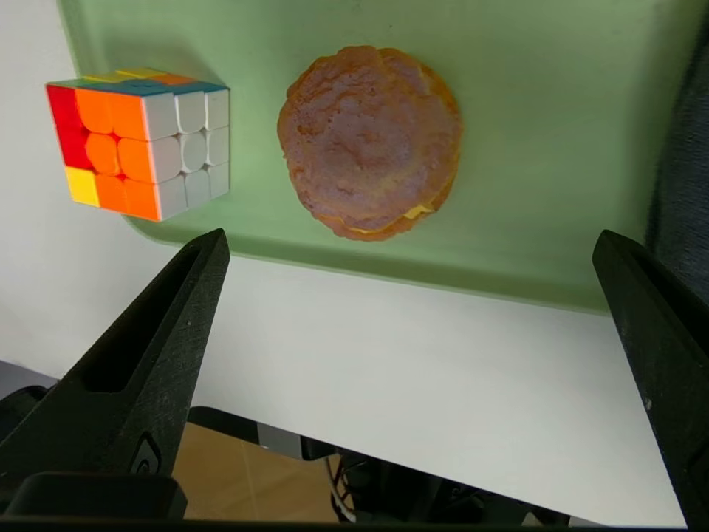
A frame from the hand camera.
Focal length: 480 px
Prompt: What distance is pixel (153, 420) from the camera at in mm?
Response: 79

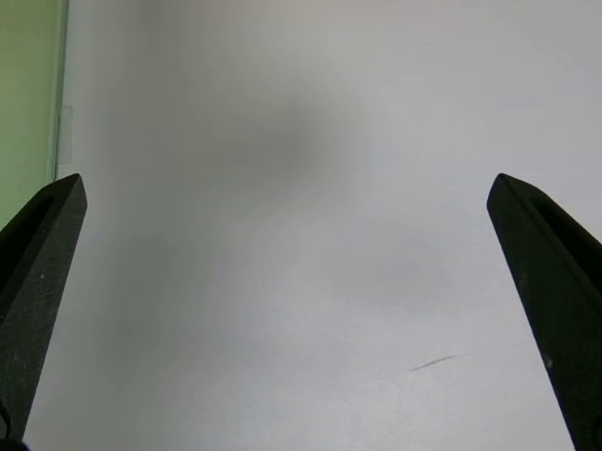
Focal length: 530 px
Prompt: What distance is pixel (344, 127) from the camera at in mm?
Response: 272

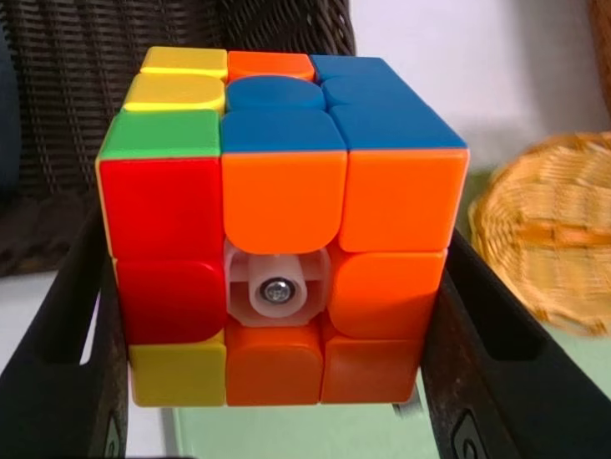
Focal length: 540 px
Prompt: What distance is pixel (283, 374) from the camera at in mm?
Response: 116

